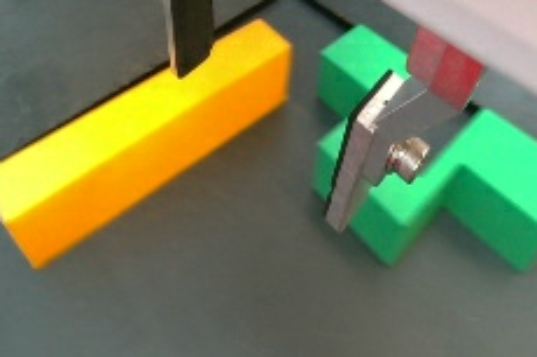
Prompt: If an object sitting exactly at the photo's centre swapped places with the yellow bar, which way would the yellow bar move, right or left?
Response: right

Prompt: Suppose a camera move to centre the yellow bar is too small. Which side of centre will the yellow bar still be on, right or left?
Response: left

